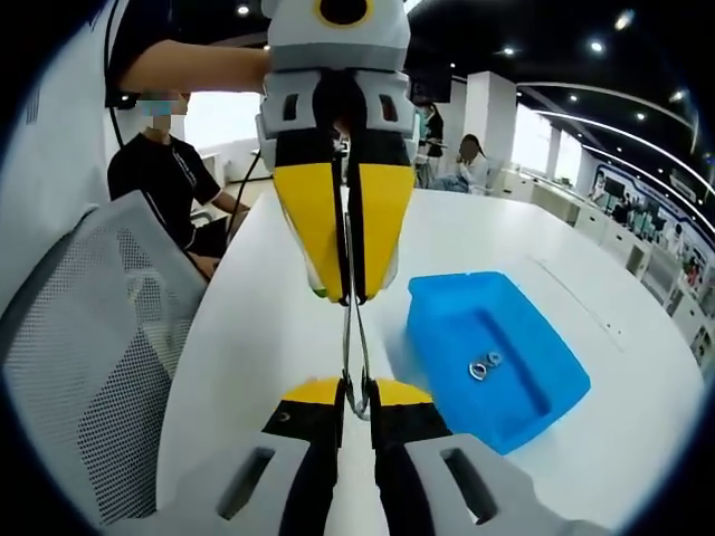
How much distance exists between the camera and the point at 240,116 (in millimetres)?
3101

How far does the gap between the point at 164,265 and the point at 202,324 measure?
9.1 centimetres

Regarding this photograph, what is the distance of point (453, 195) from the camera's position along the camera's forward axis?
743 mm

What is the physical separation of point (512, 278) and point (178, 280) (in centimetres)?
47.9

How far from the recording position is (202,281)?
0.873ft

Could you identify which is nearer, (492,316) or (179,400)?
(179,400)

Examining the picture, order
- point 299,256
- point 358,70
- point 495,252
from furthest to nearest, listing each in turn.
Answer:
point 495,252 > point 299,256 > point 358,70

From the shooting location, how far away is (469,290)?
237 mm

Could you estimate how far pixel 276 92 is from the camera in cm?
9.0

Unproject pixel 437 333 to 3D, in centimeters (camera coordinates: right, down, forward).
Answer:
(5.7, 4.5, 16.4)

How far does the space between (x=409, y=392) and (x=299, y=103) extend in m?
0.14

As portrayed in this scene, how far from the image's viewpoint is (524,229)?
0.54 meters

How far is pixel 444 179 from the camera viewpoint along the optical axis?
6.977ft

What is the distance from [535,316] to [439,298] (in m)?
0.10

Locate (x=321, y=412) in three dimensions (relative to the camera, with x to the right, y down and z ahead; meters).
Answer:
(-0.014, 0.050, 0.073)

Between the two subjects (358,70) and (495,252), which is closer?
(358,70)

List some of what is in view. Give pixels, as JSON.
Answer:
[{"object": "tweezers", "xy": [353, 336]}]

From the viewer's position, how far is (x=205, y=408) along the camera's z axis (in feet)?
0.45
